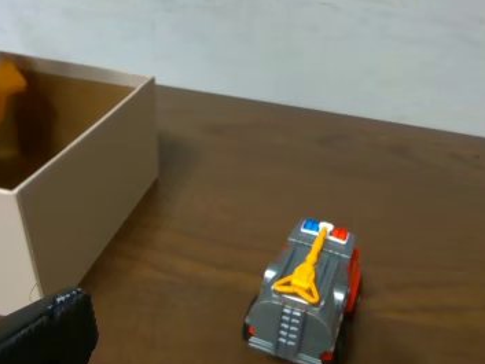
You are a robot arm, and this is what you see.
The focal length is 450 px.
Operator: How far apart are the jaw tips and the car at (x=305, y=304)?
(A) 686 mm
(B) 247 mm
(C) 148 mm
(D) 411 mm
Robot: C
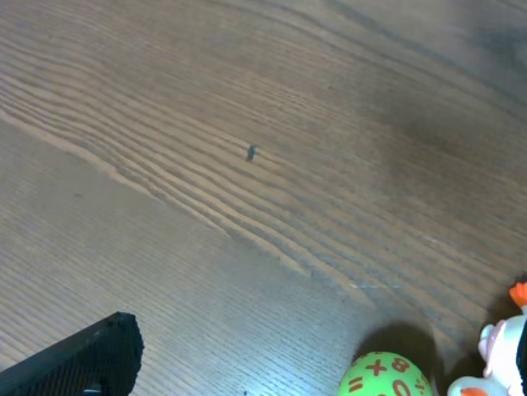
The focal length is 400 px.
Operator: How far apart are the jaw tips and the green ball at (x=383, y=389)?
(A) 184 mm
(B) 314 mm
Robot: A
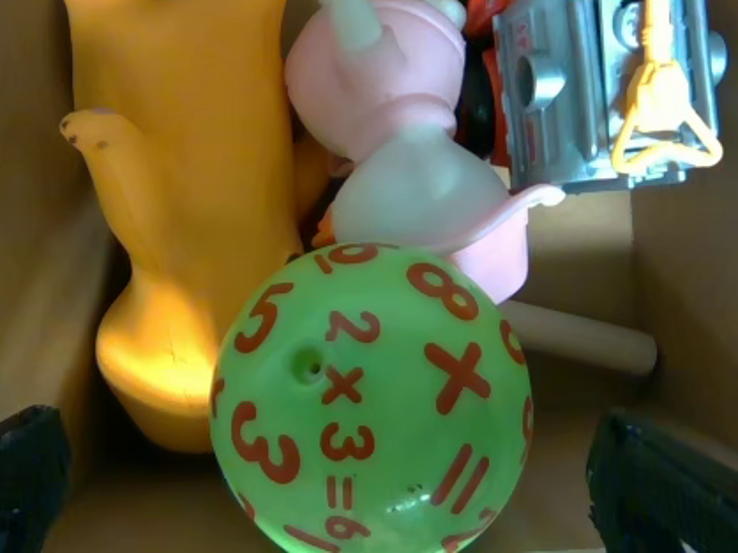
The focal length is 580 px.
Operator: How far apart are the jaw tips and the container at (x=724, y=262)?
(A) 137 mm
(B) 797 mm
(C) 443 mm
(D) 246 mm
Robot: A
